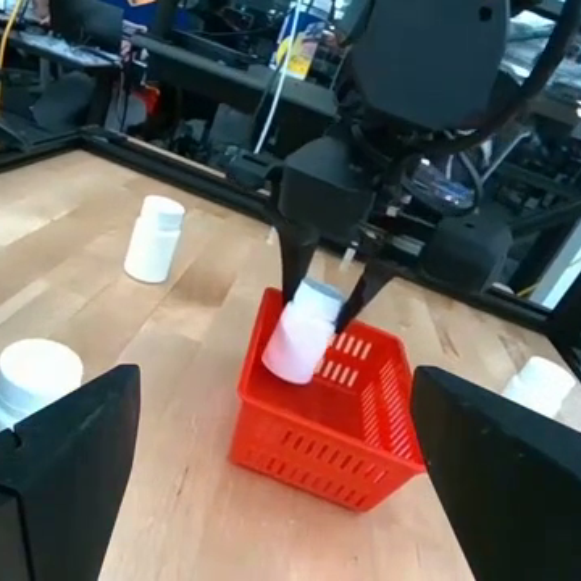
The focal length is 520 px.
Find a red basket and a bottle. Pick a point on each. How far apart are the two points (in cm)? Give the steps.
Red basket: at (326, 436), depth ≈ 29.2 cm
Bottle: at (300, 338), depth ≈ 37.9 cm
Offset in the image plane ≈ 4.8 cm
Depth offset = 37.9 − 29.2 = 8.7 cm
Distance = √(offset in the image plane² + depth offset²) = √(4.8² + 8.7²) = 9.9 cm
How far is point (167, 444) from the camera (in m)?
0.318
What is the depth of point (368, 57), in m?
0.242
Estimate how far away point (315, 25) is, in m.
1.441
